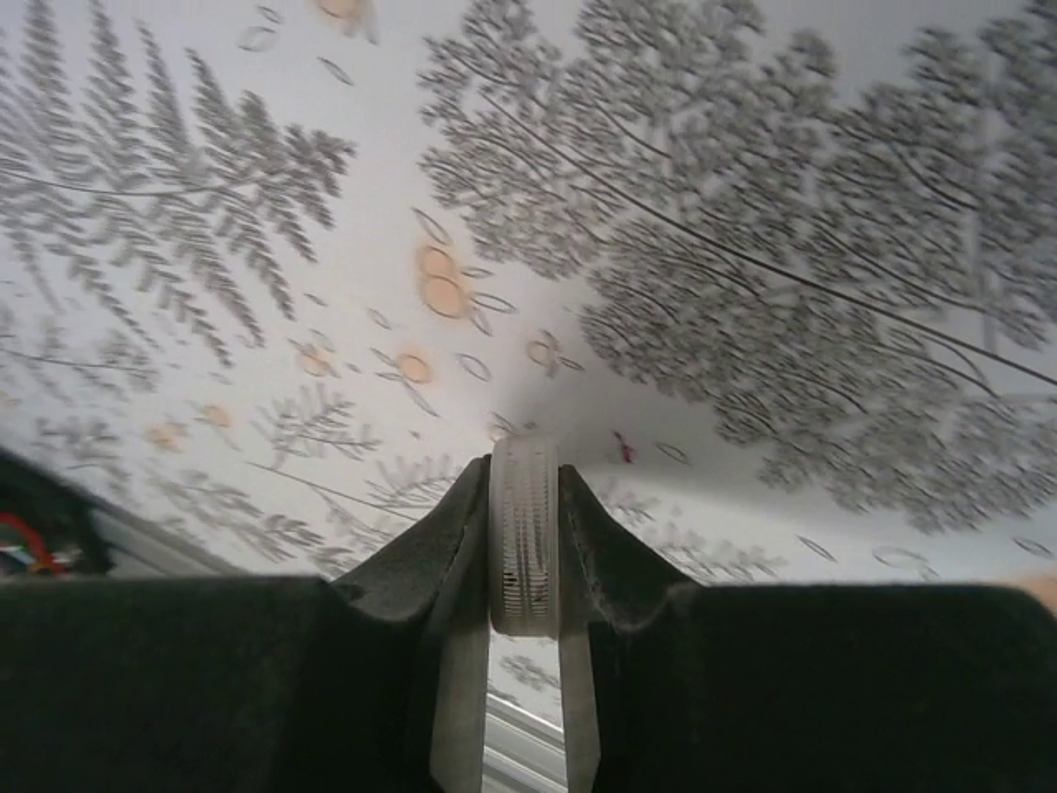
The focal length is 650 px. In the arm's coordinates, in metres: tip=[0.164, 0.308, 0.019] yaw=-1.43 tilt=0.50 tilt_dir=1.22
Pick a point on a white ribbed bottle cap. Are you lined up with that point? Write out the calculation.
White ribbed bottle cap: pixel (526, 537)
Where the gripper would land: (541, 453)
Error right in the picture ≈ 0.010 m (measured in the arm's xy plane; from this camera angle, the point appears left of the landing spot)
Error up in the picture ≈ 0.004 m
Picture right, in the arm's axes = (cos(yaw), sin(yaw)) = (cos(-1.43), sin(-1.43)) = (0.140, -0.990)
Picture up, in the arm's axes = (-sin(yaw), cos(yaw)) = (0.990, 0.140)
Move = error right × picture right + error up × picture up = 0.010 × (0.140, -0.990) + 0.004 × (0.990, 0.140) = (0.005, -0.009) m
New position = tip + move = (0.164, 0.308) + (0.005, -0.009) = (0.169, 0.299) m
Length of the move = √(0.005² + (-0.009)²) = 0.010 m
Lined up (within 0.02 m)? 0.010 < 0.02, so yes
